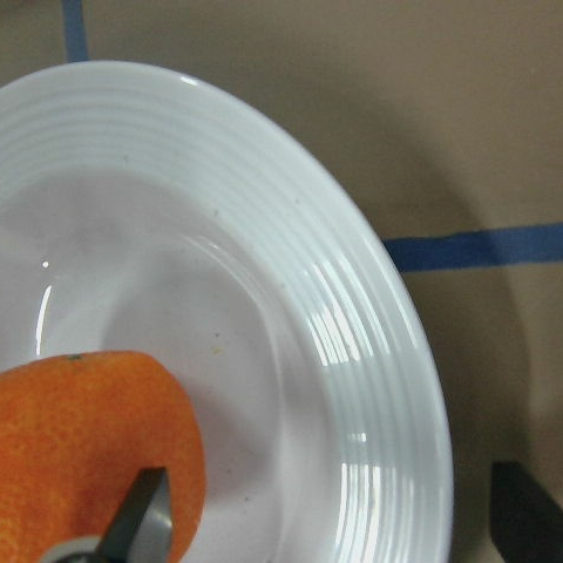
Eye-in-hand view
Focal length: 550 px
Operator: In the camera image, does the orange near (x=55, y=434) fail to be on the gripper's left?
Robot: no
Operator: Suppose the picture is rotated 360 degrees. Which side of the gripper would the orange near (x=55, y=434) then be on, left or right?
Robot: left
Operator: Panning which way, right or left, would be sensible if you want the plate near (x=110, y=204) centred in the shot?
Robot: left
